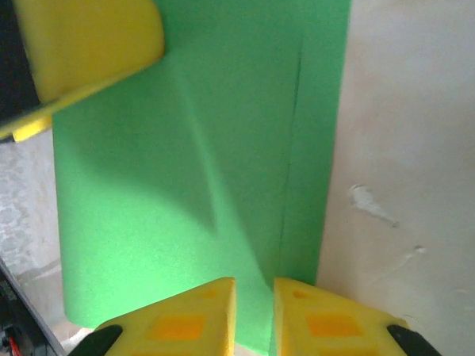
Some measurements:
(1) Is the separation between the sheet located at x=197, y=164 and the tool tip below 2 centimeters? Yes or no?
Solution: no
